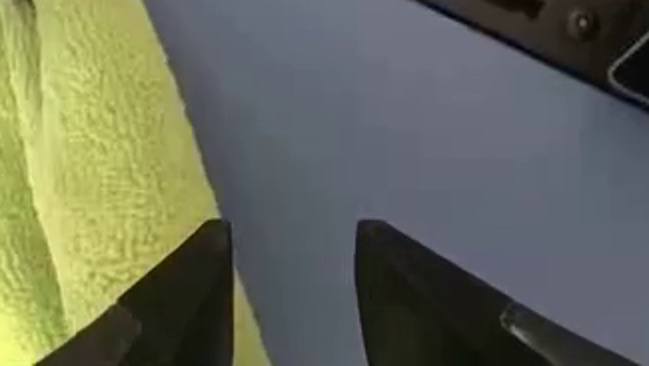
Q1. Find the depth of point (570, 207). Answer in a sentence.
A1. It's about 6.5 inches away.

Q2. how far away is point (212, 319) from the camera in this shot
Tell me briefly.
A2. 3.1 inches.

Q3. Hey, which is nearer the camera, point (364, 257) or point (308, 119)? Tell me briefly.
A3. Looks like point (364, 257).

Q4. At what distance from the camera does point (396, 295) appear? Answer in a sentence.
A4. It's about 3.4 inches away.

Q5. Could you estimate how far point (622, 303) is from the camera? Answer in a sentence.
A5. It's roughly 6.3 inches from the lens.

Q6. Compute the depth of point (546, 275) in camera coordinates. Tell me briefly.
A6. 6.4 inches or so.

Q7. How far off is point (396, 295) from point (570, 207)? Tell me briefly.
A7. Around 3.7 inches.

